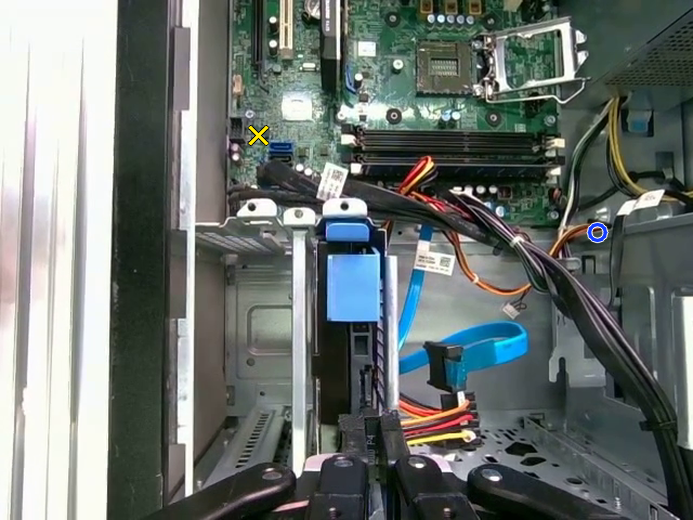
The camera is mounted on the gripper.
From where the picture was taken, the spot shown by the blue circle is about 26.7 cm away.
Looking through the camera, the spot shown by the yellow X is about 30.9 cm away.
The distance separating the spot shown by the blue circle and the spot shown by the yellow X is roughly 23.6 cm.
